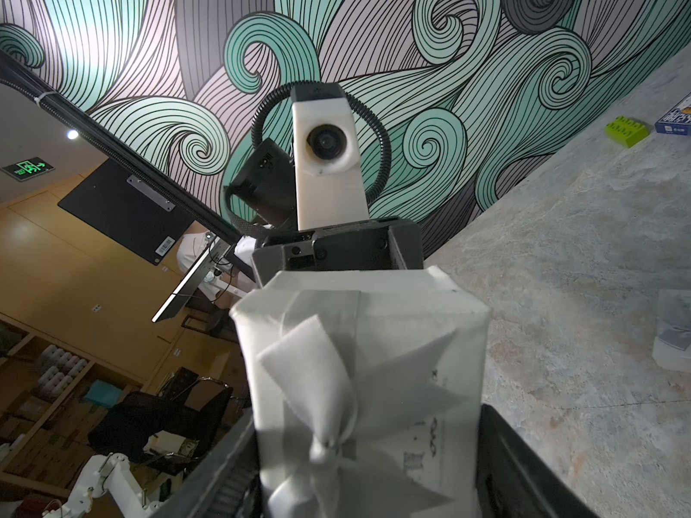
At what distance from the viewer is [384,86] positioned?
596 mm

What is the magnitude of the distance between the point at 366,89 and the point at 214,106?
0.32 meters

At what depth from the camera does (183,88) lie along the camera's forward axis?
0.60 m

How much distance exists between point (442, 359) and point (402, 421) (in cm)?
2.0

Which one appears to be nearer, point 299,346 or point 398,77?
point 299,346

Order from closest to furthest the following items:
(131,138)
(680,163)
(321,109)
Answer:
(321,109) → (680,163) → (131,138)

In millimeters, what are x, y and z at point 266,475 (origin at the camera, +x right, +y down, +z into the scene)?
(-21, 55, 82)

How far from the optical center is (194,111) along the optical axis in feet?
2.05

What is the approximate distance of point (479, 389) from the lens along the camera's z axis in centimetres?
8.0

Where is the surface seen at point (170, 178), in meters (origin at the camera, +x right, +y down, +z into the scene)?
(-0.397, -0.172, 0.696)

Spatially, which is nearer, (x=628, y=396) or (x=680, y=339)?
(x=680, y=339)

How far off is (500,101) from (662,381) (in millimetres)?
544

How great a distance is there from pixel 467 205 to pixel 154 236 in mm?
826

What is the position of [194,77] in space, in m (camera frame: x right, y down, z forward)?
(-0.296, -0.335, 0.594)

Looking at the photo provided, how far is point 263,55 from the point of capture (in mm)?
574

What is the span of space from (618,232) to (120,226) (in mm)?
1041

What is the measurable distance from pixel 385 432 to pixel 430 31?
0.67 meters

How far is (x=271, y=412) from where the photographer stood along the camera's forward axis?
0.270 feet

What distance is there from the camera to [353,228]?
0.19 metres

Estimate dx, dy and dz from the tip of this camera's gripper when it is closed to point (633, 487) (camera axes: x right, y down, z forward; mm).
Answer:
(267, 154, 163)

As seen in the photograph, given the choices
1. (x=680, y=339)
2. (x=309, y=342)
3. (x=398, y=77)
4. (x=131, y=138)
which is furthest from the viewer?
(x=131, y=138)

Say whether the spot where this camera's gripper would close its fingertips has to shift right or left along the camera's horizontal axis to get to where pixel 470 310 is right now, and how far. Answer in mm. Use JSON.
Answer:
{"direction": "right", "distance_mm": 27}

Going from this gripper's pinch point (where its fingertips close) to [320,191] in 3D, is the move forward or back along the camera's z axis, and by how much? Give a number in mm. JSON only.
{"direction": "forward", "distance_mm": 88}

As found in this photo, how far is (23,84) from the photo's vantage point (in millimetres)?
590

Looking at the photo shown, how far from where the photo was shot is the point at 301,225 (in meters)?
0.19

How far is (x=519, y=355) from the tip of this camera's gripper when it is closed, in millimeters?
411

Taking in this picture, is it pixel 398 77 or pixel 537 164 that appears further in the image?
pixel 537 164
